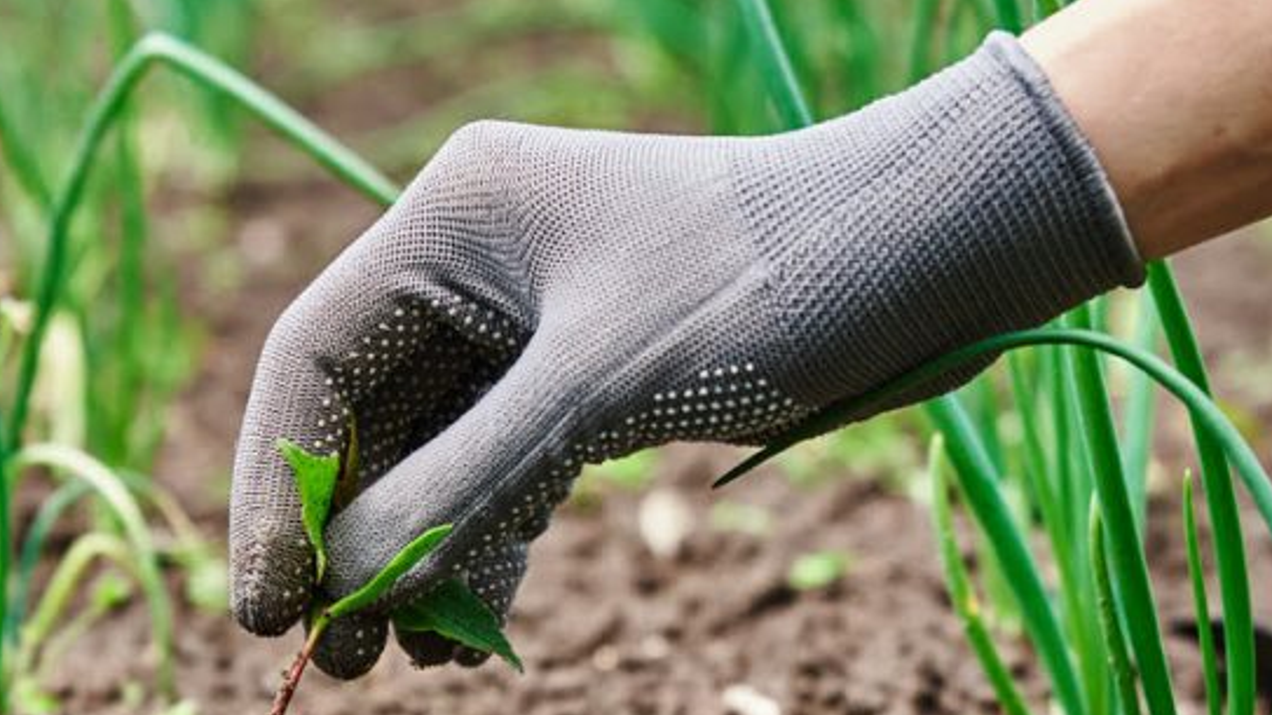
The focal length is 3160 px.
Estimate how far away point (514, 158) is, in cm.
65.0
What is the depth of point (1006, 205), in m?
0.616
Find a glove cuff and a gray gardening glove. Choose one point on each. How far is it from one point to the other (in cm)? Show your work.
Glove cuff: pixel (928, 221), depth ~ 61.9 cm
Gray gardening glove: pixel (645, 317), depth ~ 63.3 cm
Offset in the image plane ~ 5.8 cm
Depth offset = 63.3 - 61.9 = 1.4 cm
Straight-line distance = sqrt(offset in the image plane**2 + depth offset**2) = sqrt(5.8**2 + 1.4**2) = 6.0 cm
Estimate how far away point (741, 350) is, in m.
0.630
